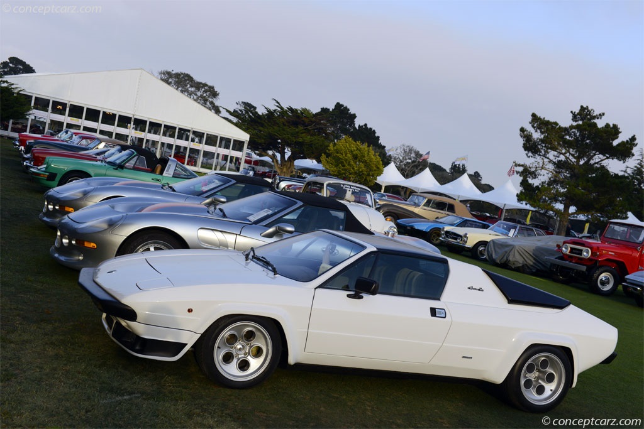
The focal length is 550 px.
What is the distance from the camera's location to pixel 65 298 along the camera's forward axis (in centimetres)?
560

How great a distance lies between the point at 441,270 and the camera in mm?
4906

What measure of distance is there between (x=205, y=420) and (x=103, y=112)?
39.5 metres

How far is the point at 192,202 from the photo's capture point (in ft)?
27.7

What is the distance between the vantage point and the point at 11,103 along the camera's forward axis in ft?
106

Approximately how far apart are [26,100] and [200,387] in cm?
3628

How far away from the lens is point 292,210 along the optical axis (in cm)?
716

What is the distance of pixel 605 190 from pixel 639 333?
1190 inches

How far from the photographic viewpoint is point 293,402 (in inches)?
163

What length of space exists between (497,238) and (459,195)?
85.8 ft

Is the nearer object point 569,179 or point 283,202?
point 283,202

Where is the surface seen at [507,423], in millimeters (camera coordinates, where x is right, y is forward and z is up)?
(1539, 4578, -1740)

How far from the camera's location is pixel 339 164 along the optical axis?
48.0 meters

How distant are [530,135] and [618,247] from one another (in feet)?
100

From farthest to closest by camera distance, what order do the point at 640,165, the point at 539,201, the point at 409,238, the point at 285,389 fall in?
the point at 640,165
the point at 539,201
the point at 409,238
the point at 285,389

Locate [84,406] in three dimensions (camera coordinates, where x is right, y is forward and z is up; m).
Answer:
(-1.49, 3.45, -1.20)

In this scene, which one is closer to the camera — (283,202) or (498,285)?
(498,285)

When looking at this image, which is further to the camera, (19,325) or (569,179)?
(569,179)

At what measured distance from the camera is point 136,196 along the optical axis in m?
8.08

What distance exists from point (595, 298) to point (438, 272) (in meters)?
11.8

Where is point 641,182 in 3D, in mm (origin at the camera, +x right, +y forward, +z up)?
(26807, 46281, 2694)

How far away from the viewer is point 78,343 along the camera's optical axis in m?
4.46

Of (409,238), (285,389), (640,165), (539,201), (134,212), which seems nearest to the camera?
(285,389)
